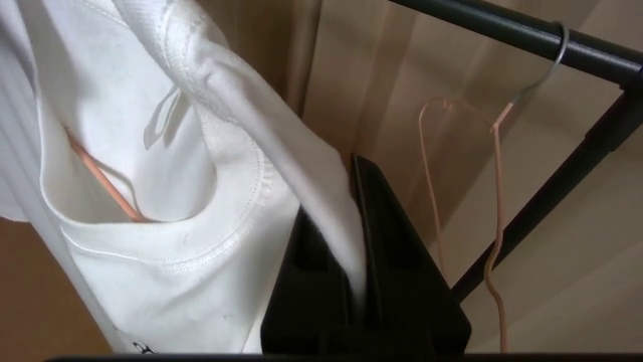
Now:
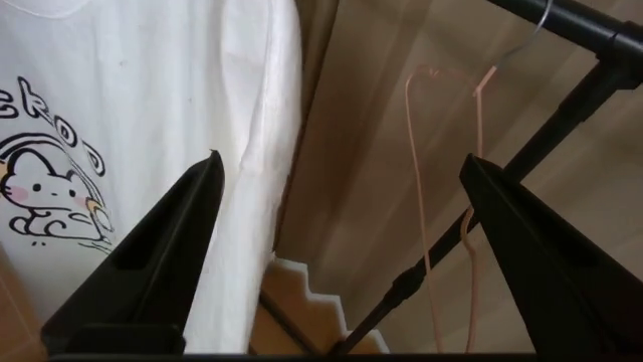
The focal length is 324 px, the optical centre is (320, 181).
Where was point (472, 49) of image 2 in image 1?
[455, 73]
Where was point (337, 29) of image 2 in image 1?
[314, 66]
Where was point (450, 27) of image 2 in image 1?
[430, 54]
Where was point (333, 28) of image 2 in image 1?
[310, 65]
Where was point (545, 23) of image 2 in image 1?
[562, 59]
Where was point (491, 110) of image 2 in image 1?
[481, 128]
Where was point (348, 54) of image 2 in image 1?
[327, 88]
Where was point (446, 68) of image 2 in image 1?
[431, 93]
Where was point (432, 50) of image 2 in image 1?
[415, 78]
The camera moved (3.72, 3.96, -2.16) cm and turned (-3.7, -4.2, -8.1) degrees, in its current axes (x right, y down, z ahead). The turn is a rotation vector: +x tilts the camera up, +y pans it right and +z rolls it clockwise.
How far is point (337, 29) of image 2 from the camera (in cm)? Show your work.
Same point in image 1: (314, 66)
Lens distortion: small
Without the rotation = (314, 66) rotated by (3.7, 4.2, 8.1) degrees = (356, 44)
Shift in x = 356 - 337 = 19 px
Pixels from centre = 356 - 320 = 36 px
Depth = (focal length * move right - pixels from centre * move ahead) / shift = (324 * 3.72 - 36 * (-2.16)) / 19 = (1205.28 - (-77.76)) / 19 = 1283.04 / 19 = 67.5 cm
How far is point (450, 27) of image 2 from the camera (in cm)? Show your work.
Same point in image 1: (430, 54)
Lens distortion: small
Without the rotation = (430, 54) rotated by (3.7, 4.2, 8.1) degrees = (480, 45)
Shift in x = 480 - 450 = 30 px
Pixels from centre = 480 - 320 = 160 px
Depth = (focal length * move right - pixels from centre * move ahead) / shift = (324 * 3.72 - 160 * (-2.16)) / 30 = (1205.28 - (-345.6)) / 30 = 1550.88 / 30 = 51.7 cm
